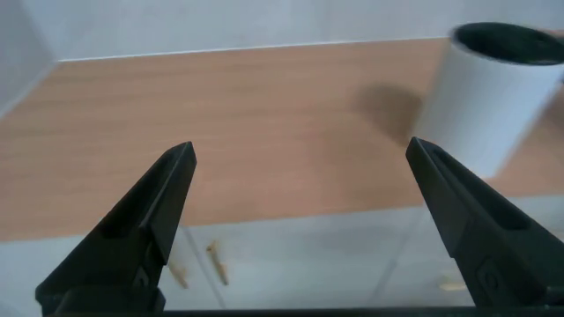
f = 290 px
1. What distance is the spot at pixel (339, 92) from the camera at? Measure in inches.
27.1 in
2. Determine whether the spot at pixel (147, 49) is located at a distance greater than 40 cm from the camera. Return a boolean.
true
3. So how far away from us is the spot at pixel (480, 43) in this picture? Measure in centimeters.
40.5 cm
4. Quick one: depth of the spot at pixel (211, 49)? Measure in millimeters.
861 mm
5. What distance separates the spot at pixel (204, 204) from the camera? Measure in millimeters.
441 mm
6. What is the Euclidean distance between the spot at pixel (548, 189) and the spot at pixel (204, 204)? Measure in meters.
0.572 m
